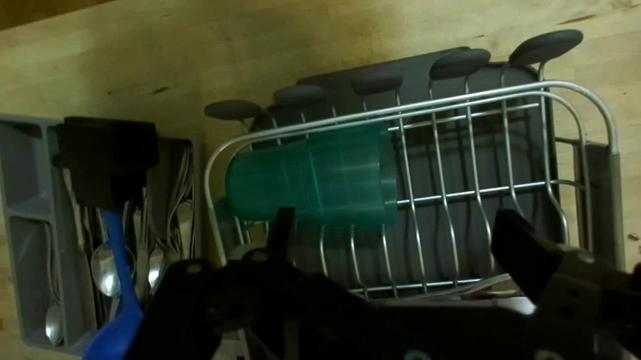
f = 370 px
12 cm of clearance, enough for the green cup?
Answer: Yes
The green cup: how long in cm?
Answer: 15 cm
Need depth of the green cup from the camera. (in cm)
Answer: 30 cm
